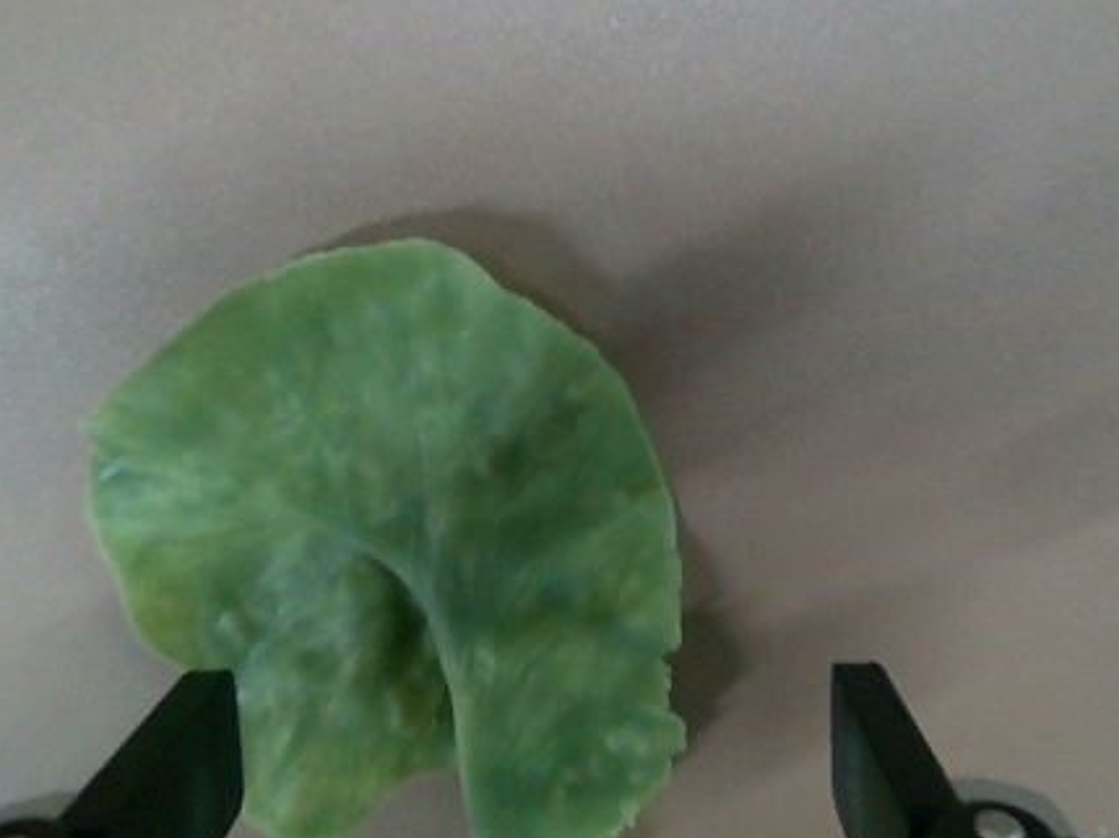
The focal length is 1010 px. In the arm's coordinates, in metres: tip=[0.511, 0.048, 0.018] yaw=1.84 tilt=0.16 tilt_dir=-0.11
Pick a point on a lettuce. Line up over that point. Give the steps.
Lettuce: pixel (404, 558)
Spot straight below the gripper: (551, 610)
Offset right in the picture ≈ -0.028 m
Offset up in the picture ≈ 0.009 m
Picture right, in the arm's axes = (cos(yaw), sin(yaw)) = (cos(1.84), sin(1.84)) = (-0.266, 0.964)
Picture up, in the arm's axes = (-sin(yaw), cos(yaw)) = (-0.964, -0.266)
Move = offset right × picture right + offset up × picture up = -0.028 × (-0.266, 0.964) + 0.009 × (-0.964, -0.266) = (-0.001, -0.029) m
Target = tip + move = (0.511, 0.048) + (-0.001, -0.029) = (0.510, 0.019) m
Length of the move = √((-0.001)² + (-0.029)²) = 0.029 m
Lined up before moving (within 0.02 m)? 0.029 ≥ 0.02, so no
